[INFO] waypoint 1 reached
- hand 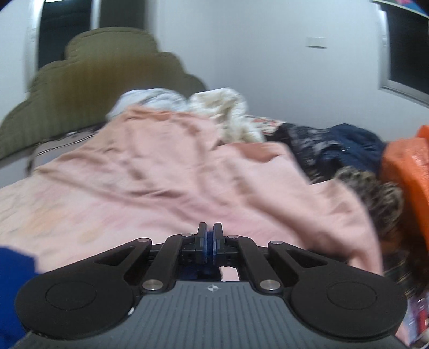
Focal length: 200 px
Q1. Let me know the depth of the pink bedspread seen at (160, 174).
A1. 382 mm

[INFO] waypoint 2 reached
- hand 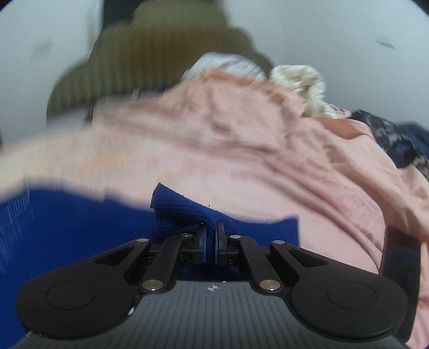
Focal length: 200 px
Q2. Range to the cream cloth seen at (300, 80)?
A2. 566 mm

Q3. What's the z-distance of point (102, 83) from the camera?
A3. 1128 mm

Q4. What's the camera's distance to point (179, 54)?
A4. 1307 mm

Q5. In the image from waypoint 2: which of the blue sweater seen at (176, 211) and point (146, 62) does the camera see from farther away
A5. Point (146, 62)

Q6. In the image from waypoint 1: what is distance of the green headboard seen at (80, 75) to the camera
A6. 1056 mm

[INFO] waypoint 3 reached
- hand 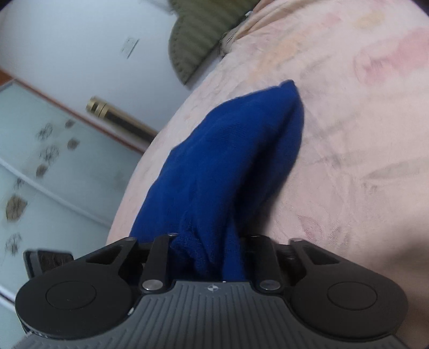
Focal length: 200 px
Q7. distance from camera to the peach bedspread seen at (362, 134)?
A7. 94 mm

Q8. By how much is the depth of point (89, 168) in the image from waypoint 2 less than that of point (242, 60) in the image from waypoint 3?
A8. 74 mm

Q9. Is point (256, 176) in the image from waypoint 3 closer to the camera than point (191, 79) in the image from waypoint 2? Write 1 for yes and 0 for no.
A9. 1

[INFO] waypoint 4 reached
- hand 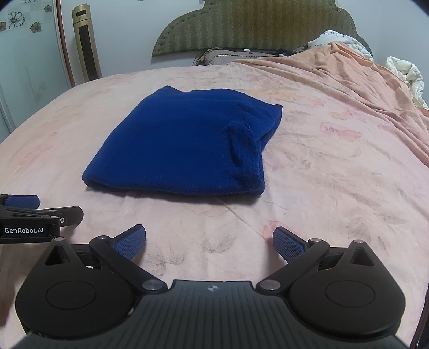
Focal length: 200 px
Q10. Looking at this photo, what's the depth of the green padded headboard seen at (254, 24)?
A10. 1130 mm

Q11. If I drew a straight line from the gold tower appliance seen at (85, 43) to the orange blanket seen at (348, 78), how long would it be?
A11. 1444 mm

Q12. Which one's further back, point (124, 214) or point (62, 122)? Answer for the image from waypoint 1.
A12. Point (62, 122)

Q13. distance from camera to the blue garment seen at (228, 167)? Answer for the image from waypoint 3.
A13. 115 mm

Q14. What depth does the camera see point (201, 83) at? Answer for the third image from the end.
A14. 589 mm

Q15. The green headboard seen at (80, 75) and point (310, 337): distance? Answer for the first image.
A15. 1611 mm

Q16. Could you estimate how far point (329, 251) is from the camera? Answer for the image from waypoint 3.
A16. 76 mm

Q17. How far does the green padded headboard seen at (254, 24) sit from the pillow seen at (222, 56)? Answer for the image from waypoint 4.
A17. 534 mm

